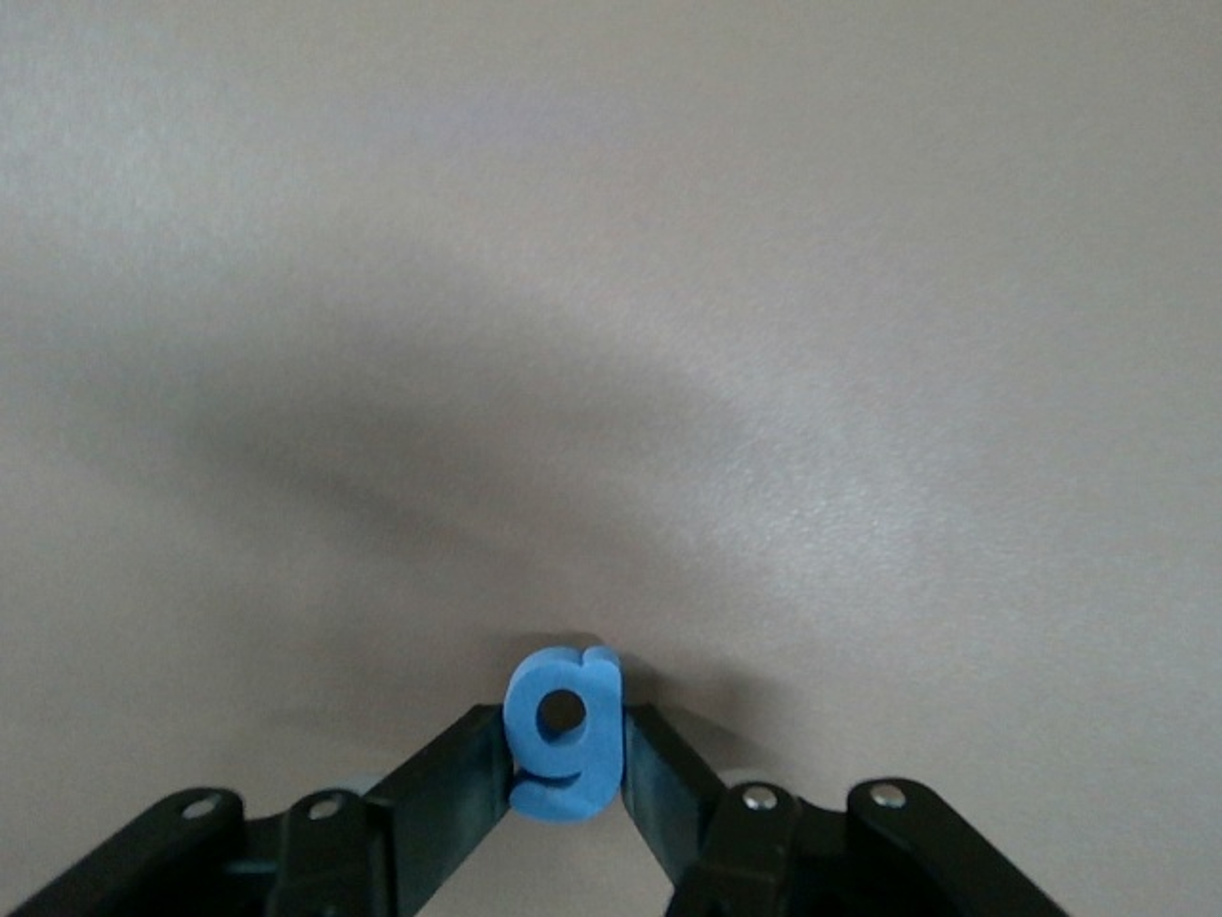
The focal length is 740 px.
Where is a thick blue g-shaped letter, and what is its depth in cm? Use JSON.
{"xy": [569, 774], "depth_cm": 14.3}
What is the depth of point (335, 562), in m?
0.15
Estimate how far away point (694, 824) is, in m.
0.11
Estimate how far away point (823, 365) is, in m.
0.16
